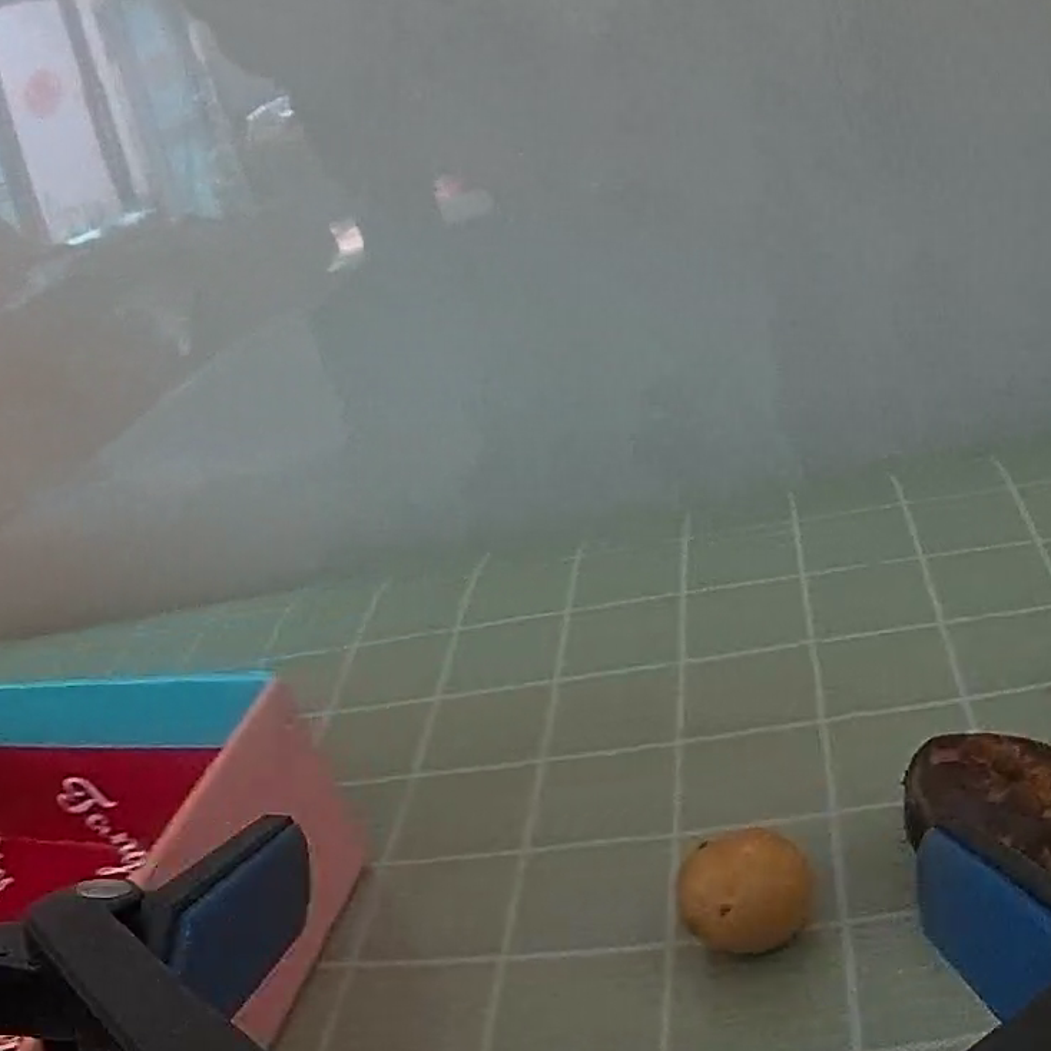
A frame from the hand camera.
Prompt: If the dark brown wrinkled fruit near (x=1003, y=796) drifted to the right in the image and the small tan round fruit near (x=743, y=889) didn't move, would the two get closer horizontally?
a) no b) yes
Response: a

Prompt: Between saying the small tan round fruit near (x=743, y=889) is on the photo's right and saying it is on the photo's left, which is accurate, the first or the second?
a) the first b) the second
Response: a

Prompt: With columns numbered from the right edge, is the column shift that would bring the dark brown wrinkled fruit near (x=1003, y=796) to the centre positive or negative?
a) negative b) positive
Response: b

